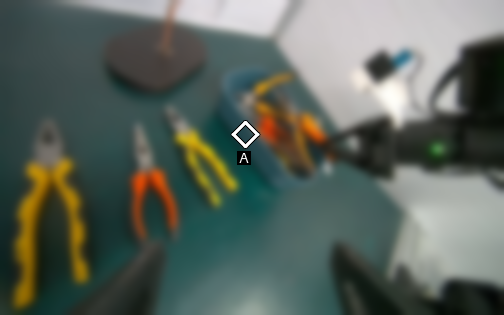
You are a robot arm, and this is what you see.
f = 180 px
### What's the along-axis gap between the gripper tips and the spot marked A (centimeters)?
23.4 centimetres.

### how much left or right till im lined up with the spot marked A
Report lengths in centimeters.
My estimate is 0.6 centimetres to the left.

